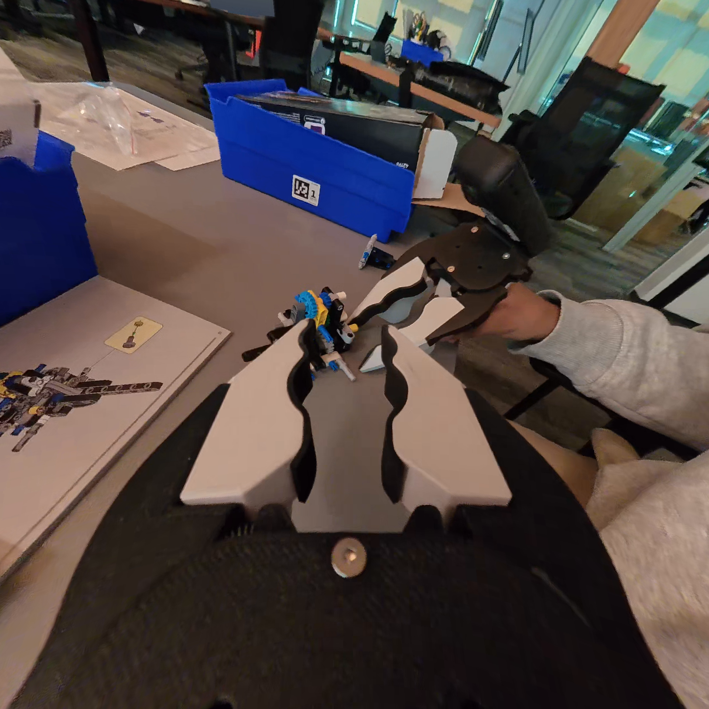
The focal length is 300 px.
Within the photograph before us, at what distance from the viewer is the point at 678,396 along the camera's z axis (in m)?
0.28

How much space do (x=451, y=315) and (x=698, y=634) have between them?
0.718ft

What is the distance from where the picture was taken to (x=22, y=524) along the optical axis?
0.15 metres

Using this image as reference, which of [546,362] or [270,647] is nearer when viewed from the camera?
[270,647]

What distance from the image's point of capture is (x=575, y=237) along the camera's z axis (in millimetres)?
3203

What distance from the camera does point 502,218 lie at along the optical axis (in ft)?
0.67

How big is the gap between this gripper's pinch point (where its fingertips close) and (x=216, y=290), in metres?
0.20

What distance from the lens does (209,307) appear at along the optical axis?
0.901 feet

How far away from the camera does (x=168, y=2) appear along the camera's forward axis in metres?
1.55

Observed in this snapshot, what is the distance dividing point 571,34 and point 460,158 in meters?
6.49

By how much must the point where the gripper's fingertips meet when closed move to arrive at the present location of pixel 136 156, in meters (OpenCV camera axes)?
(-0.302, -0.260, 0.259)

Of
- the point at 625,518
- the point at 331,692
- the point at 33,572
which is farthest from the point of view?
the point at 625,518

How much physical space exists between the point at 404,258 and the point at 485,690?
0.921 feet

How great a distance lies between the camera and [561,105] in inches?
66.92

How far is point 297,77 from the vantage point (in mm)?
2044

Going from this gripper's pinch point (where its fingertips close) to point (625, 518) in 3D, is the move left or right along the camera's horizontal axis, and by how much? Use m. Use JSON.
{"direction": "right", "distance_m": 0.183}

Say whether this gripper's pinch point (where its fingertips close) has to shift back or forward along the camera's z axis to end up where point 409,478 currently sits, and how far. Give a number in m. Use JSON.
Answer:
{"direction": "back", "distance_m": 0.083}

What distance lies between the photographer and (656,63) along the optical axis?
3.85 metres

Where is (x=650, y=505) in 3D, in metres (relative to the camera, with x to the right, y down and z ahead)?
(0.194, 0.099, 0.195)

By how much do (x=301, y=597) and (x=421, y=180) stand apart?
0.47 meters

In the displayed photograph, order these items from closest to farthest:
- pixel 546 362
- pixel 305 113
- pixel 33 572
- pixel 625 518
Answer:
pixel 33 572 < pixel 625 518 < pixel 546 362 < pixel 305 113

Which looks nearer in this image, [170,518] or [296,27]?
[170,518]

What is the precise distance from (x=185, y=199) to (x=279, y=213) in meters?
0.12

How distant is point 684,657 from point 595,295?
111.83 inches

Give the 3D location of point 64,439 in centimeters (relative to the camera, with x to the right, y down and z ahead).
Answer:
(-17.0, 5.0, 17.5)

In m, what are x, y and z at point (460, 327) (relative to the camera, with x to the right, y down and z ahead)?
(0.084, -0.022, 0.236)
